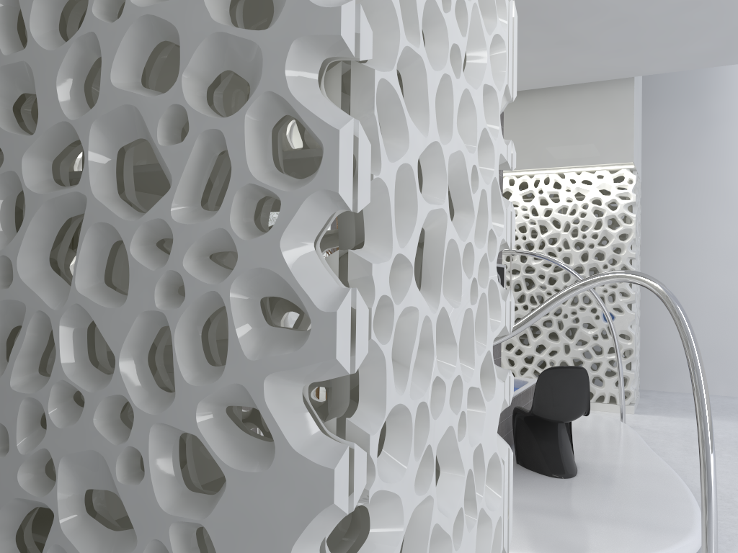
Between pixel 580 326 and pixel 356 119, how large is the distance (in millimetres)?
7787

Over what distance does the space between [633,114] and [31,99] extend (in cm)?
754

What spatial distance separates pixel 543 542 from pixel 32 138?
10.7 ft

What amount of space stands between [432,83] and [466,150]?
0.28 m

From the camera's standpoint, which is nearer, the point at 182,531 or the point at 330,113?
the point at 330,113

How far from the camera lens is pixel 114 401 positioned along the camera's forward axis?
1298 mm

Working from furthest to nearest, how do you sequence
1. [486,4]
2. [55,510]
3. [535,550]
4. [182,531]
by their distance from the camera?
[535,550] → [486,4] → [55,510] → [182,531]

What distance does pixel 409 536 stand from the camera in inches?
56.7

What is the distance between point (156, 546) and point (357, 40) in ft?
3.39

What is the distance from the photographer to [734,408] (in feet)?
28.0

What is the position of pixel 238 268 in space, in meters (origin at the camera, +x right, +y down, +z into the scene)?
(-0.23, -0.01, 1.14)

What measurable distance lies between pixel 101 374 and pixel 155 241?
312 mm

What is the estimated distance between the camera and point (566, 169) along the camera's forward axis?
8411 mm

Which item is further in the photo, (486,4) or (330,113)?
(486,4)

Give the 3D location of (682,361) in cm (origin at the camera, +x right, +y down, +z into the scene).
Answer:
(481, 131, 980)

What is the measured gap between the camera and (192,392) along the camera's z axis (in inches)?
46.4

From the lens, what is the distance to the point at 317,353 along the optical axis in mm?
1064

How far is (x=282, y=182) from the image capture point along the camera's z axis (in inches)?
44.4

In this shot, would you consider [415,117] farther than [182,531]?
Yes

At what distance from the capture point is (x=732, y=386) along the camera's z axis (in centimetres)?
951

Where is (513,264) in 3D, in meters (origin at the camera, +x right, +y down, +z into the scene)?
(1.98, -0.16, 8.75)

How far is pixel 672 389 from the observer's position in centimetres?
986

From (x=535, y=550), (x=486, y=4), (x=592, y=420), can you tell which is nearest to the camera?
(x=486, y=4)
